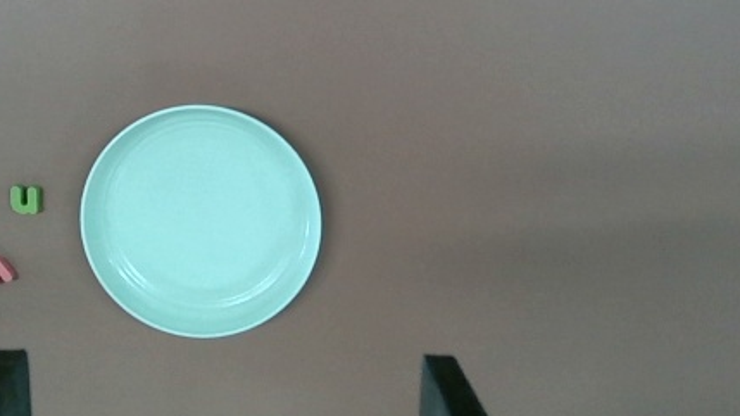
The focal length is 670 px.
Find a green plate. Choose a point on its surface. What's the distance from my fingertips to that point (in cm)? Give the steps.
Where the fingertips would meet: pixel (231, 370), depth ≈ 16.4 cm
Green plate: pixel (204, 221), depth ≈ 56.7 cm
Ahead = object depth − fingertip depth = 56.7 − 16.4 = 40.3 cm
Right of the fingertips ≈ -4.9 cm
Down from the fingertips ≈ 2.1 cm
Distance = √(ahead² + right² + down²) = √(40.3² + (-4.9)² + 2.1²) = 40.7 cm
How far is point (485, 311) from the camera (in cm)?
57.3
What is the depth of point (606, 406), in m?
0.58
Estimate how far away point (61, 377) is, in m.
0.60
